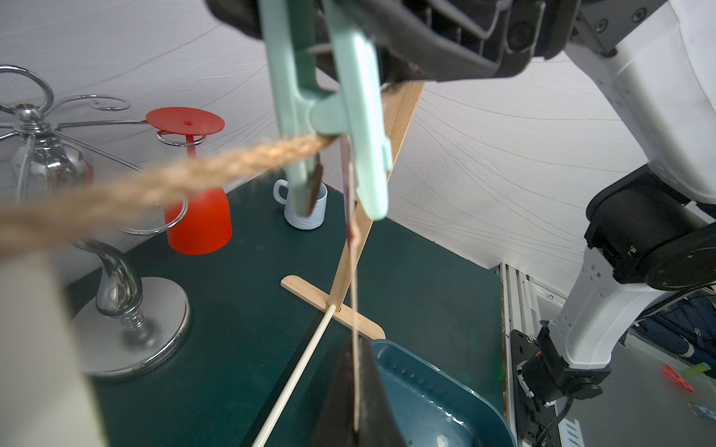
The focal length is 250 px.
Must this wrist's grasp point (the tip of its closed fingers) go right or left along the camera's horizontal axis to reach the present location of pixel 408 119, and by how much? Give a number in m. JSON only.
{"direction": "right", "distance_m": 0.053}

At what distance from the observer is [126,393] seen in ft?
1.076

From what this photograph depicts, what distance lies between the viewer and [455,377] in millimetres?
452

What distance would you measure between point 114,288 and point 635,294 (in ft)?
2.098

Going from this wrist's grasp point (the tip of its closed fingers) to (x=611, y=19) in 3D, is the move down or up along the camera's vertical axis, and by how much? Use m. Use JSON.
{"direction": "up", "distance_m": 0.182}

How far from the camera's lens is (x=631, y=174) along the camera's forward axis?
0.917ft

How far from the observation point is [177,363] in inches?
14.37

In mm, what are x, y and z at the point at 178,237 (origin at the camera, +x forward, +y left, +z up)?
(330, 232, -26)

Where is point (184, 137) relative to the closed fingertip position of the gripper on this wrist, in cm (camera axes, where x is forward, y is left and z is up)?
(20.1, 20.1, 13.8)

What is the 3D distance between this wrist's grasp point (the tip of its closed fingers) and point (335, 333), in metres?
0.388

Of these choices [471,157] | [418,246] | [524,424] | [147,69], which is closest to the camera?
[147,69]

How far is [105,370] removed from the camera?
325 mm

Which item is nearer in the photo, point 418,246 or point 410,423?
point 410,423

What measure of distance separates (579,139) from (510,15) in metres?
0.602

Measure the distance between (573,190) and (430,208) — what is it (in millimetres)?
322

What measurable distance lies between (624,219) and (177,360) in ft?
1.953

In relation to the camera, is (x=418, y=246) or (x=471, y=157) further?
(x=418, y=246)

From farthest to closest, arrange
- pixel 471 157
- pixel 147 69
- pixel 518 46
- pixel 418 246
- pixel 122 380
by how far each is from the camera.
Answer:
pixel 418 246 → pixel 471 157 → pixel 147 69 → pixel 122 380 → pixel 518 46

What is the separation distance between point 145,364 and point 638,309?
652mm

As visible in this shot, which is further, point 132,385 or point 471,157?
point 471,157

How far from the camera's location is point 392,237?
67.4 centimetres

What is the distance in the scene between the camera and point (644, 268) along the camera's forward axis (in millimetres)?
269

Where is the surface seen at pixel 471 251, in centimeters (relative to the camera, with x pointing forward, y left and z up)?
(74.3, -34.7, -9.9)

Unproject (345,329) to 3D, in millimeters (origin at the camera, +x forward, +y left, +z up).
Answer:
(463, 17, -196)

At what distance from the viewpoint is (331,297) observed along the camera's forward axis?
453mm

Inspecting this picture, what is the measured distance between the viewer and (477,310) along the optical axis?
22.51 inches

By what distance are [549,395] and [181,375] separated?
0.590 meters
